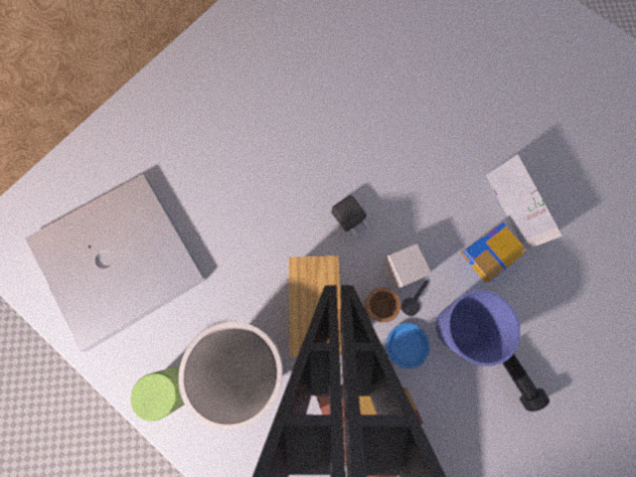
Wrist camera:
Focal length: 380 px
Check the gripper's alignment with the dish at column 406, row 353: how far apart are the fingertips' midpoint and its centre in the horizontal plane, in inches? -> Approx. 4.7 inches
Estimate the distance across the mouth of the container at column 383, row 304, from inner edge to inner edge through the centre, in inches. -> Approx. 1.3 inches
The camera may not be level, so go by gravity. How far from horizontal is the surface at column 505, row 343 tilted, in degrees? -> Approx. 80°
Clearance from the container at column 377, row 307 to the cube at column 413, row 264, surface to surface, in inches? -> Approx. 0.4 inches
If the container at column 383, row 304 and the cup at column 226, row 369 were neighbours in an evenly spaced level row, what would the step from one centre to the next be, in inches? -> Approx. 7.0 inches
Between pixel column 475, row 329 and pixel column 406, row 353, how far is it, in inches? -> Approx. 3.7 inches
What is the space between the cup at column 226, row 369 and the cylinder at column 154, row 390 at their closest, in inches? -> Approx. 1.1 inches
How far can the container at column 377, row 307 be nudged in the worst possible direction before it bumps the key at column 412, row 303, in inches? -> Approx. 0.4 inches
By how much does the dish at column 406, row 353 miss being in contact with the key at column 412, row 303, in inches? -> Approx. 0.4 inches
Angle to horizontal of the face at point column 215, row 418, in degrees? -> Approx. 87°
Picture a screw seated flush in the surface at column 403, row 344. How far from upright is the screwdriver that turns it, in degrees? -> Approx. 0°
